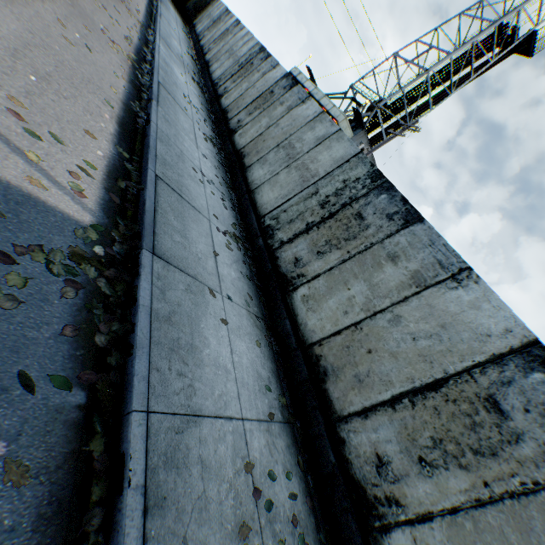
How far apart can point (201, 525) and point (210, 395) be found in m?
1.06

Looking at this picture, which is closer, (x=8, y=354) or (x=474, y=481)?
(x=8, y=354)

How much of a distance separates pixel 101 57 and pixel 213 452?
734 centimetres

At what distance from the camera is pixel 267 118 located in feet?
30.6

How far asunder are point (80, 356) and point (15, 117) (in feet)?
8.75

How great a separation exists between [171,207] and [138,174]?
740 mm

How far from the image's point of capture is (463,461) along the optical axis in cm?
323

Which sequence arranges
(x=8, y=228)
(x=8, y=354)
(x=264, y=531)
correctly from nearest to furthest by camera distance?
1. (x=8, y=354)
2. (x=8, y=228)
3. (x=264, y=531)

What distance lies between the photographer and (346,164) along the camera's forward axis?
6426 millimetres

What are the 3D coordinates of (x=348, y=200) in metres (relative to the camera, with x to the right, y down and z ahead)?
(1.65, -1.56, 5.90)

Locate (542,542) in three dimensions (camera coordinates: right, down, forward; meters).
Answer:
(2.67, 2.67, 2.70)

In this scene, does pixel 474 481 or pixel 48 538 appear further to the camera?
pixel 474 481

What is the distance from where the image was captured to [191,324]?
3.31 m

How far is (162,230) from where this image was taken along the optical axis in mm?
3814

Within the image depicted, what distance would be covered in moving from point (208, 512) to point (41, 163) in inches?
145

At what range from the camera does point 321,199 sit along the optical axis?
6.32m

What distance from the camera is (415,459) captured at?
345 cm

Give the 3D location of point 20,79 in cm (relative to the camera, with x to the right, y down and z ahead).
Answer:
(-297, -227, 321)

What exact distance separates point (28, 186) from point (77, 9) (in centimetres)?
591

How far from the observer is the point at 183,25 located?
71.5 feet

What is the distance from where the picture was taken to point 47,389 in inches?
74.7

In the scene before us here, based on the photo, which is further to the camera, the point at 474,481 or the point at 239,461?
the point at 474,481

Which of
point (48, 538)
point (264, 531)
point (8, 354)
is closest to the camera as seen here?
point (48, 538)
